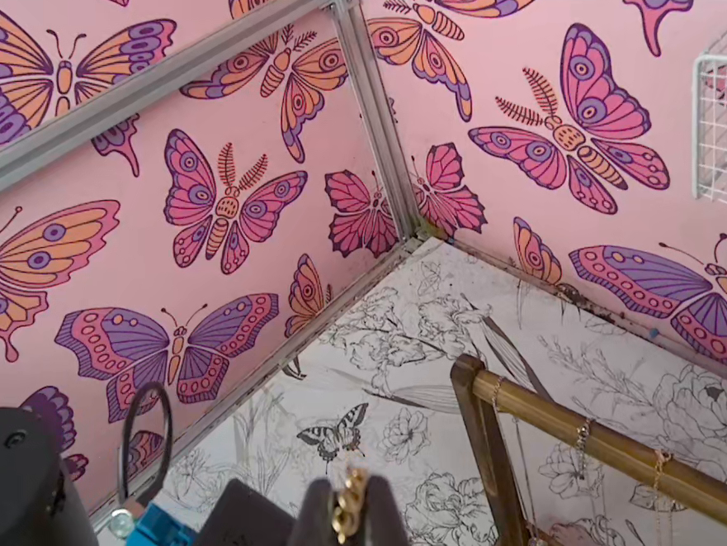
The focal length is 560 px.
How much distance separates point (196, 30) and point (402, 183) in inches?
15.41

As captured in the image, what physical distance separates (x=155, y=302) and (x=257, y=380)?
182 mm

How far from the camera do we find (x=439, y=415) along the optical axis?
663 mm

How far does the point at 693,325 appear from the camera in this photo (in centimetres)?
62.4

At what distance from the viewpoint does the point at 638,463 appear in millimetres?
308

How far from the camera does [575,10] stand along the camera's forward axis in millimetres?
503

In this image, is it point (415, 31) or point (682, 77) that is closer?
point (682, 77)

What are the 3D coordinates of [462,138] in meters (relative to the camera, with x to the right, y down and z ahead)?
(0.131, -0.171, 0.735)

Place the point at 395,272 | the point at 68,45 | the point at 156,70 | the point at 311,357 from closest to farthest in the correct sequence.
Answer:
the point at 68,45 → the point at 156,70 → the point at 311,357 → the point at 395,272

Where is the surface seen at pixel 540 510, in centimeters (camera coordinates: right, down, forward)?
(16.4, 20.3, 56.1)

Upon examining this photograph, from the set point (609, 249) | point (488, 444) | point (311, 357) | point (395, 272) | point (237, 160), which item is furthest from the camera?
point (395, 272)

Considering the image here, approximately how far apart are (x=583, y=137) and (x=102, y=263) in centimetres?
56.2

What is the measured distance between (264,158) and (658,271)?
49.2 centimetres

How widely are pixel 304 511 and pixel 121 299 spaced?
665 mm

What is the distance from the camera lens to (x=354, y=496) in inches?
3.63

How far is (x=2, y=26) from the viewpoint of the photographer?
1.684 ft

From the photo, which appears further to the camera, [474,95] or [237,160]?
[237,160]

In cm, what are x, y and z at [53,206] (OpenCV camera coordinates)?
(-34.4, -7.1, 59.9)

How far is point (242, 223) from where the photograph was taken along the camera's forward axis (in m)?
0.756

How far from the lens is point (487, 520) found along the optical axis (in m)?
0.568

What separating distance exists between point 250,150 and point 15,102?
10.83 inches

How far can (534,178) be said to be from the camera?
679 mm
